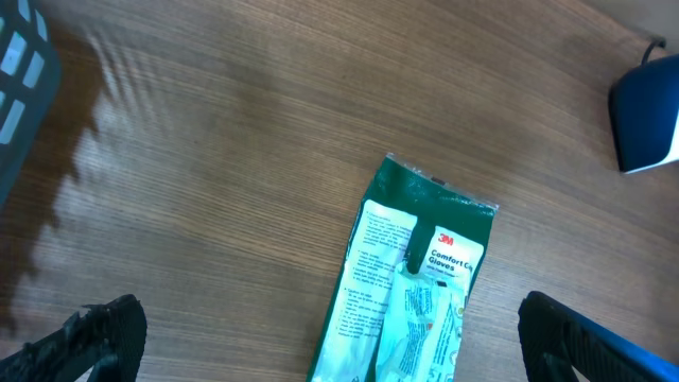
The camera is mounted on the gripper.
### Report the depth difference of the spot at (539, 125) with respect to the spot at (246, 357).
Around 9.7 cm deeper.

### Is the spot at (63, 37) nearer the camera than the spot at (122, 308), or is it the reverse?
It looks like the spot at (122, 308) is nearer.

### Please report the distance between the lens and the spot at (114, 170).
About 26.0 cm from the camera.

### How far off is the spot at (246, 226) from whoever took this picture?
The camera is 28.4 cm from the spot at (246, 226).

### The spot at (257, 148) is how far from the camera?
It's about 29.0 cm away.

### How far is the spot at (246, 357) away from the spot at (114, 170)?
They're about 17.9 cm apart.

